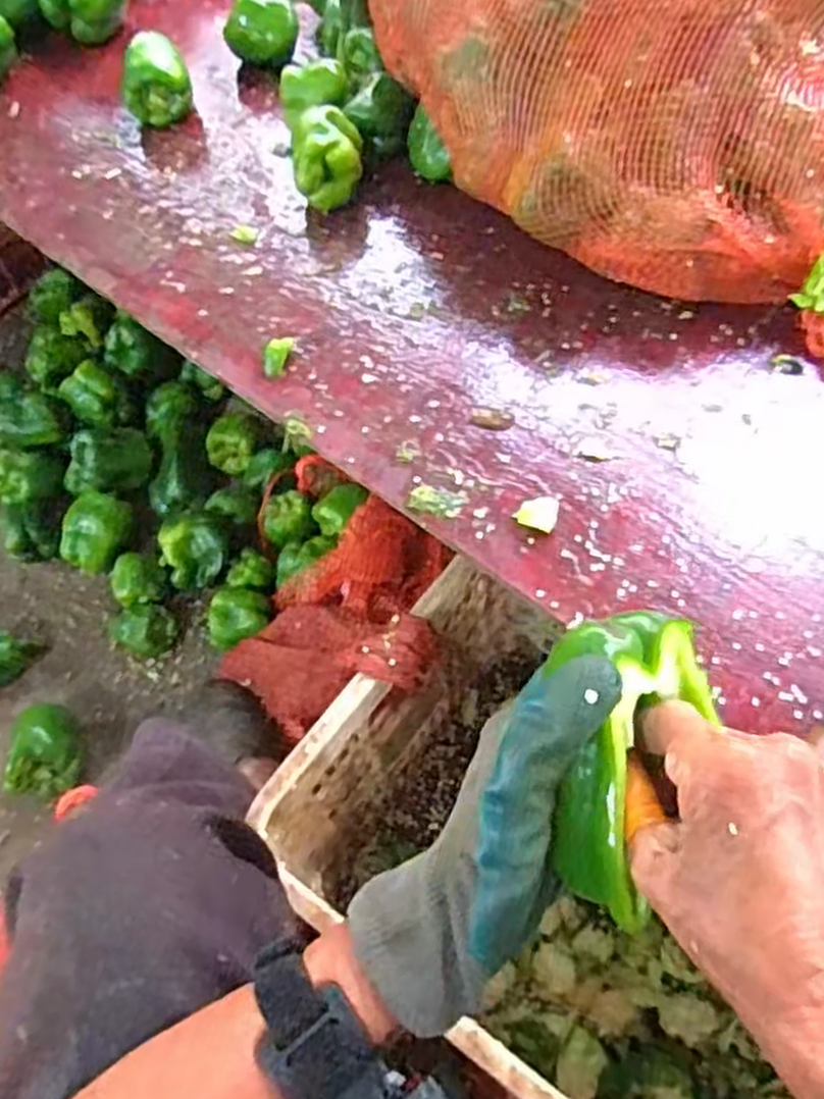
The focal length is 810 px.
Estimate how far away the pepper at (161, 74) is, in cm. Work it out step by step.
Edges: (157, 32), (157, 129)
Real size ~ 10.2 cm
Apparent size = 129 - 32 = 97 px
Distance = focal length * real size / apparent size = 810 * 10.2 / 97 = 85.2 cm
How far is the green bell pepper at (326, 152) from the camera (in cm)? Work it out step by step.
Edges: (327, 104), (326, 213)
Real size ~ 10.4 cm
Apparent size = sqrt((327 - 326)**2 + (213 - 104)**2) = 109 px
Distance = focal length * real size / apparent size = 810 * 10.4 / 109 = 77.3 cm
